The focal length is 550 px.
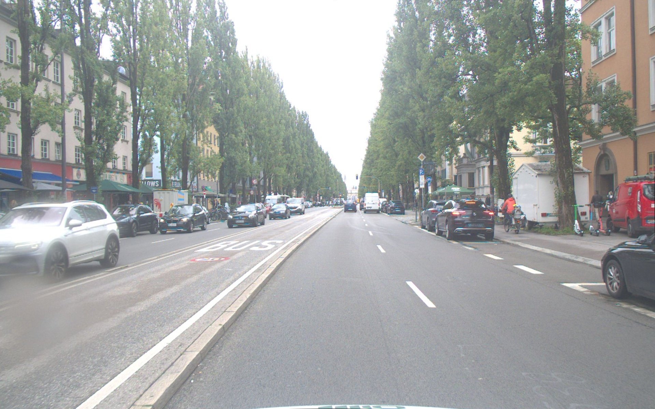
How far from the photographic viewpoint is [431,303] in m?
8.50

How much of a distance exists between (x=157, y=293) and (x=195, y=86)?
51.0m

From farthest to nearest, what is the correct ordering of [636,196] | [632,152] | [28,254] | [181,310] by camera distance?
[632,152] → [636,196] → [28,254] → [181,310]

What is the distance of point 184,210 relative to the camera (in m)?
32.9

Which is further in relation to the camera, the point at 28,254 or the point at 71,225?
the point at 71,225

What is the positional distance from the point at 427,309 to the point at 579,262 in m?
8.09

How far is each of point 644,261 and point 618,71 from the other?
89.7 feet

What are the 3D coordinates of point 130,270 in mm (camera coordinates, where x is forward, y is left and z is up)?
(12005, 4416, -1437)

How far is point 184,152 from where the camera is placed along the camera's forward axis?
5553 centimetres

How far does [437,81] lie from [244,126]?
48683mm

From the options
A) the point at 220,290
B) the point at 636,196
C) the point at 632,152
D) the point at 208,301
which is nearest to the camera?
the point at 208,301

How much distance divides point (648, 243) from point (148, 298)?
755 cm

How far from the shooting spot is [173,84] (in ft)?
169

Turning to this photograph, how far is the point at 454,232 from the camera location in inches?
871

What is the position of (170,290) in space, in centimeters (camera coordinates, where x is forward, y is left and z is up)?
(893, 263, -138)

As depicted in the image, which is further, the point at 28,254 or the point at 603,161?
the point at 603,161

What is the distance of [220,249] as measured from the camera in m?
17.1

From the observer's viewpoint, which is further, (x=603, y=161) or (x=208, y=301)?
(x=603, y=161)

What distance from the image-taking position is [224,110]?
229 ft

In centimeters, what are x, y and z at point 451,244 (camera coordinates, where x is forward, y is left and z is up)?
(2007, -432, -150)

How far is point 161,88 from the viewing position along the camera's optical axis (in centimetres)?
4362

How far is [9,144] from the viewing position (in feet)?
121

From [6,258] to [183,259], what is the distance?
4.14 m
